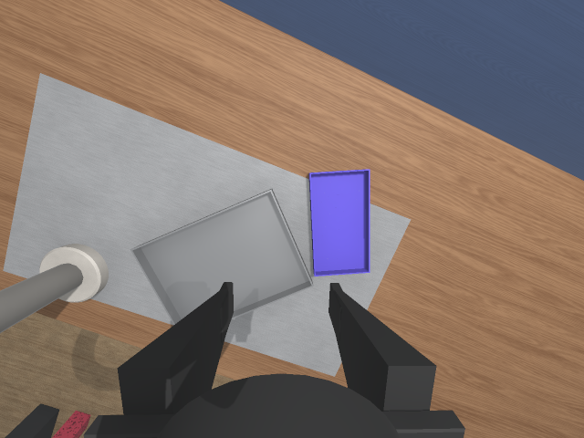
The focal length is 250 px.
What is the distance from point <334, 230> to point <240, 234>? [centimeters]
~15 cm
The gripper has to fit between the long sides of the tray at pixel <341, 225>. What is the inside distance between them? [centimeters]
~8 cm
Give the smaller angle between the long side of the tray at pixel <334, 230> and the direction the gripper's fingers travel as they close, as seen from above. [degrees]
~85 degrees
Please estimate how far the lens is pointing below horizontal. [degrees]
~79 degrees
